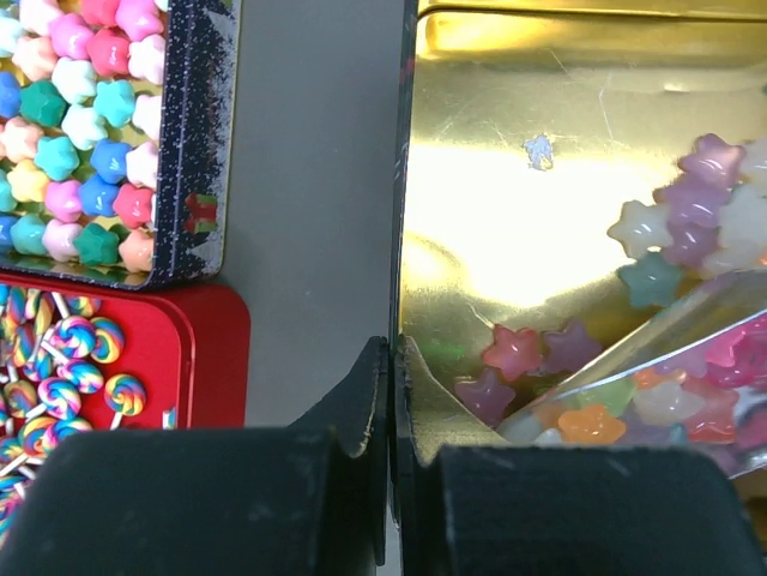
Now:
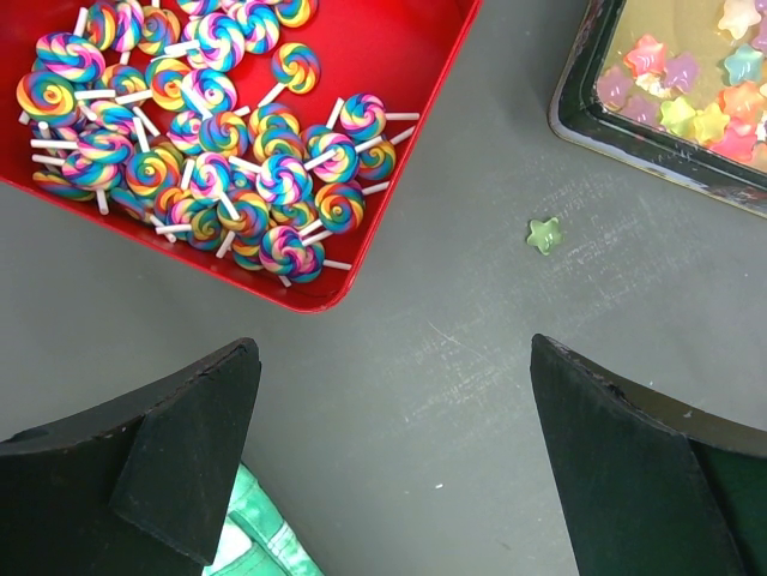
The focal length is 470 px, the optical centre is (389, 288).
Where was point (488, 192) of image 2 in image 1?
hidden
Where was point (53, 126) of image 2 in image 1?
out of view
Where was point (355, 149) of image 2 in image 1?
hidden
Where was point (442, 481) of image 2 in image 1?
out of view
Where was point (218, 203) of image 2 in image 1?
hidden
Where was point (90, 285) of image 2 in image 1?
out of view
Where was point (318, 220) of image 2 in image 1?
hidden
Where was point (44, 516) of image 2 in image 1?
on the gripper
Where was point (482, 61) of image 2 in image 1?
[276, 333]
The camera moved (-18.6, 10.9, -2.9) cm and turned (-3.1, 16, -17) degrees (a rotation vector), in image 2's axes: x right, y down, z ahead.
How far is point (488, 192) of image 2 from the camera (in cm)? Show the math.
Same point in image 1: hidden, so can't triangulate
Depth by eye ≈ 27.2 cm
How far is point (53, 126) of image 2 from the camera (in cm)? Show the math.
Same point in image 1: out of view, so can't triangulate
Depth by eye ≈ 22.6 cm
